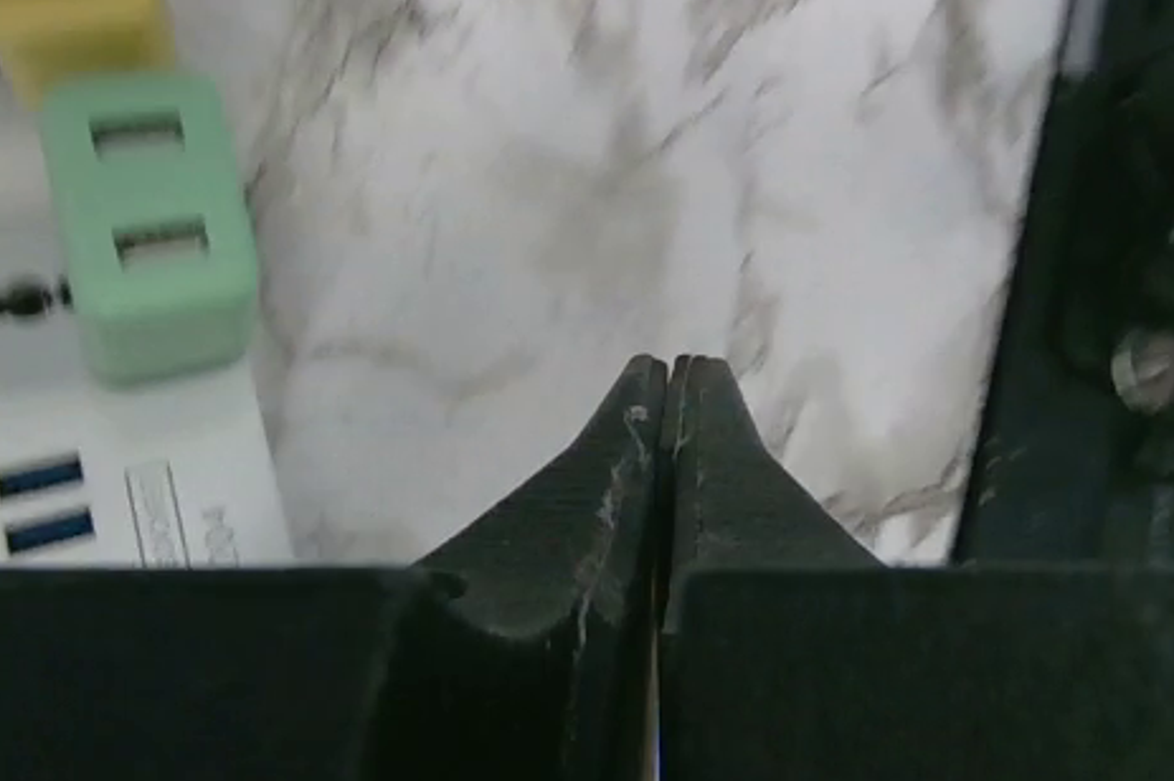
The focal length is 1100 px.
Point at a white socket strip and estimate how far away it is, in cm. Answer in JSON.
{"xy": [107, 475], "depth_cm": 19.0}
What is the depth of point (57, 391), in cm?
19.1
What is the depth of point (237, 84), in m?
0.254
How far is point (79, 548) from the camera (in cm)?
18.5
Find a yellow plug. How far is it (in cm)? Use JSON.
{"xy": [69, 11], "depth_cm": 16.9}
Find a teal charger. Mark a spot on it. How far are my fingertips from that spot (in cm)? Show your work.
Where the fingertips would meet: at (679, 384), depth ≈ 14.9 cm
Teal charger: at (128, 125), depth ≈ 16.8 cm
Ahead = object depth - fingertip depth = 16.8 - 14.9 = 1.9 cm
Right of the fingertips ≈ -8.6 cm
Down from the fingertips ≈ -3.7 cm
Straight-line distance = sqrt(ahead^2 + right^2 + down^2) = sqrt(1.9^2 + (-8.6)^2 + (-3.7)^2) = 9.6 cm
